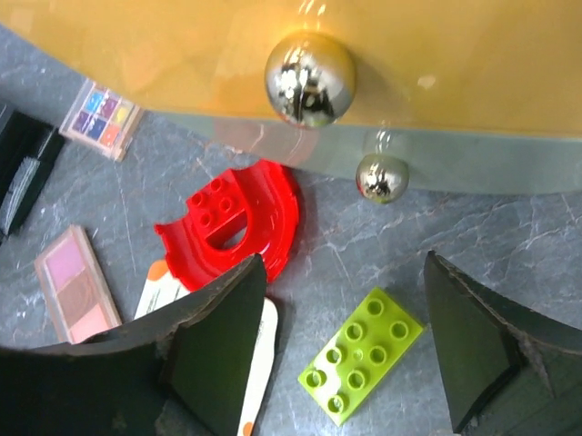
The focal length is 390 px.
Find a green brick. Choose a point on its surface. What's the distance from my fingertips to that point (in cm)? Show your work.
Where the fingertips would meet: pixel (344, 263), depth: about 15.0 cm
Green brick: pixel (375, 336), depth: about 19.4 cm
Ahead = object depth - fingertip depth = 19.4 - 15.0 = 4.4 cm
Right of the fingertips: about 1.5 cm
Down from the fingertips: about 4.1 cm
Straight-line distance = sqrt(ahead^2 + right^2 + down^2) = sqrt(4.4^2 + 1.5^2 + 4.1^2) = 6.2 cm
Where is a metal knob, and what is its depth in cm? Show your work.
Position in the image: (311, 67)
Edge pixels: (310, 32), (310, 127)
Size in the image = 127 - 32 = 95 px
Actual size: about 2.1 cm
Distance from the camera = focal length * actual size / size in the image = 390 * 2.1 / 95 = 8.6 cm
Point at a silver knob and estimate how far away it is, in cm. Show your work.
Position in the image: (383, 170)
Edge pixels: (356, 170), (406, 187)
Size in the image = sqrt((406 - 356)^2 + (187 - 170)^2) = 53 px
Actual size: about 2.2 cm
Distance from the camera = focal length * actual size / size in the image = 390 * 2.2 / 53 = 16.2 cm
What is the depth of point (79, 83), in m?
0.347
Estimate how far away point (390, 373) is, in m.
0.205
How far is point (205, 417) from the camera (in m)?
0.088
